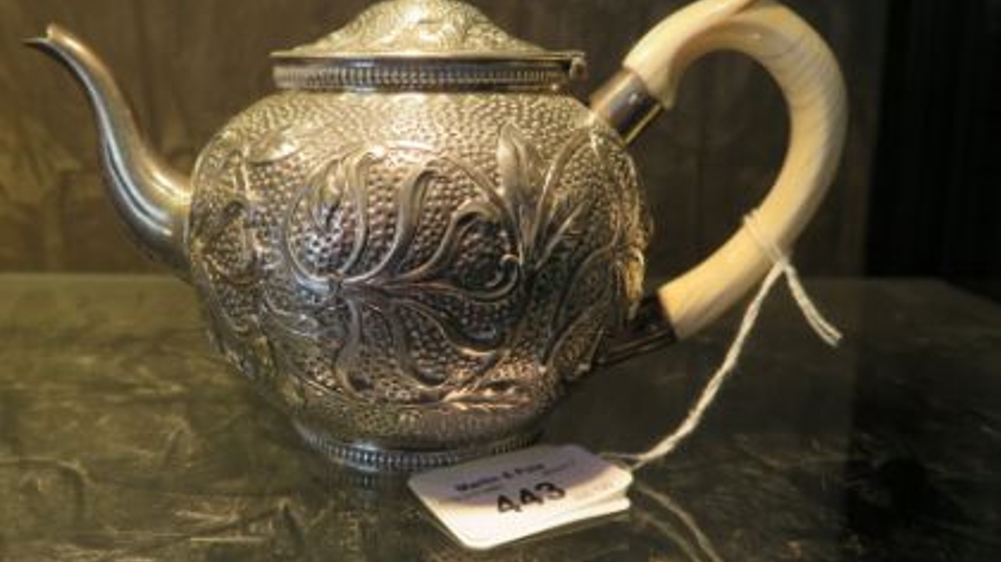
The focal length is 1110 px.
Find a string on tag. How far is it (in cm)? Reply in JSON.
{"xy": [740, 344], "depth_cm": 33.0}
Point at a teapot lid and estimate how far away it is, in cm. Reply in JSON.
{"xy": [423, 36], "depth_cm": 26.9}
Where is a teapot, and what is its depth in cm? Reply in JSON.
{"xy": [456, 210], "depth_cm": 24.8}
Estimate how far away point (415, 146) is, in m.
0.251
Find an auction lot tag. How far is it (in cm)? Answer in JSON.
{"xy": [520, 494], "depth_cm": 28.0}
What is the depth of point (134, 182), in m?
0.297
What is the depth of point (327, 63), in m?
0.267
